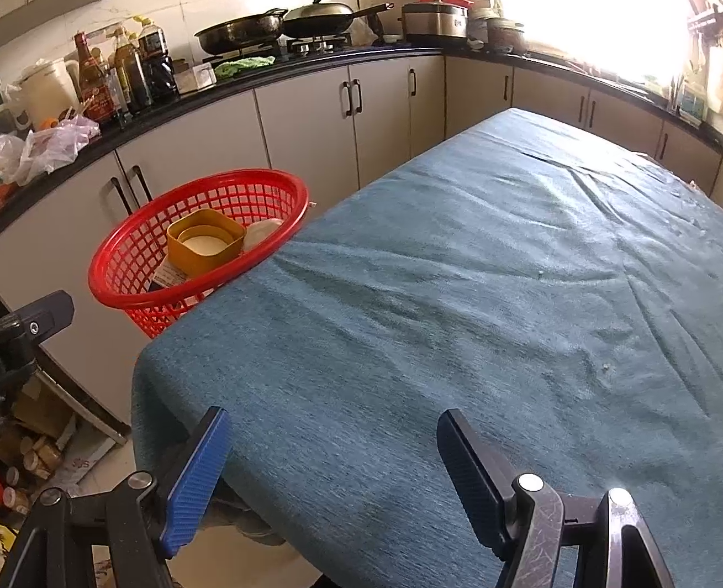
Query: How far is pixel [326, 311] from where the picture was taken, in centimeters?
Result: approximately 18.1 cm
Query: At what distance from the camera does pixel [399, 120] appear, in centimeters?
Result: approximately 128.9 cm
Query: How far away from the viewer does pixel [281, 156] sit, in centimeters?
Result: approximately 91.5 cm
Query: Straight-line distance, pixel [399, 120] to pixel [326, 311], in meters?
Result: approximately 1.345 m
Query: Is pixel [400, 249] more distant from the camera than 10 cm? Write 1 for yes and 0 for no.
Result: 1
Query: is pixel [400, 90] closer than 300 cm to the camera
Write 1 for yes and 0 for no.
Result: 1
